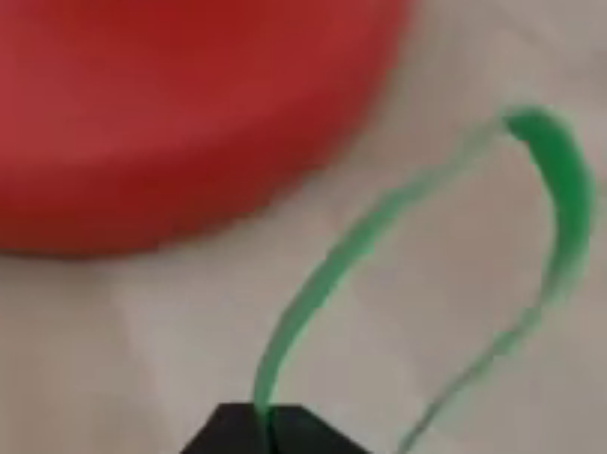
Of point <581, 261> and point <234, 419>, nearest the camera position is point <234, 419>.
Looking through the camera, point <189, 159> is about 7.1 inches away.
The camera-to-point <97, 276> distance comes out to 7.7 inches.
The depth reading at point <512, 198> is 8.1 inches.
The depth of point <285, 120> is 7.3 inches.
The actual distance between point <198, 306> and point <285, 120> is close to 1.6 inches.
